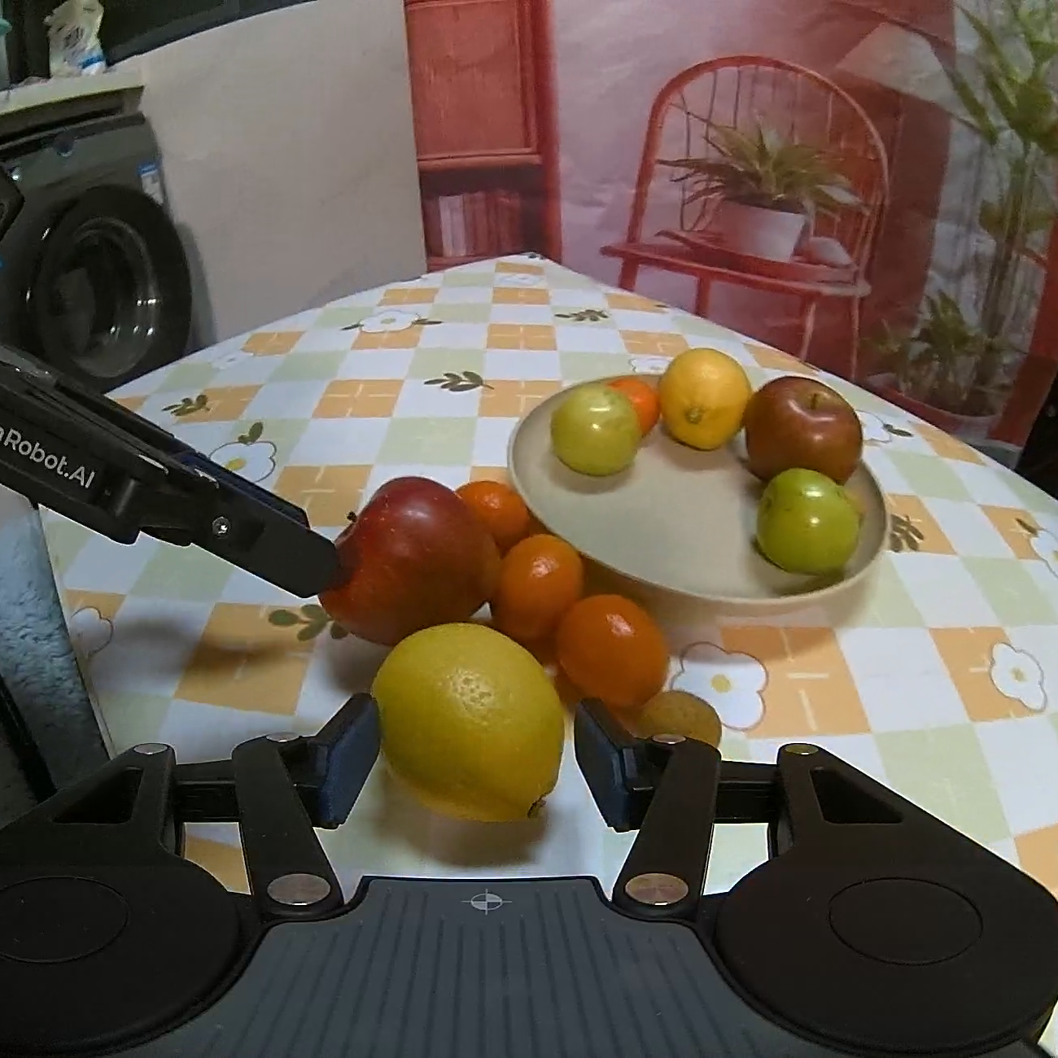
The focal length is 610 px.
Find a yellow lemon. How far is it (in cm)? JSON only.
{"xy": [473, 714], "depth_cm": 13.8}
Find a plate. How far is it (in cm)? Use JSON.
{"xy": [671, 523], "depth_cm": 28.2}
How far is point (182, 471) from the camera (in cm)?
13.3
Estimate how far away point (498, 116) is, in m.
0.695
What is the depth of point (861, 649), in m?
0.223
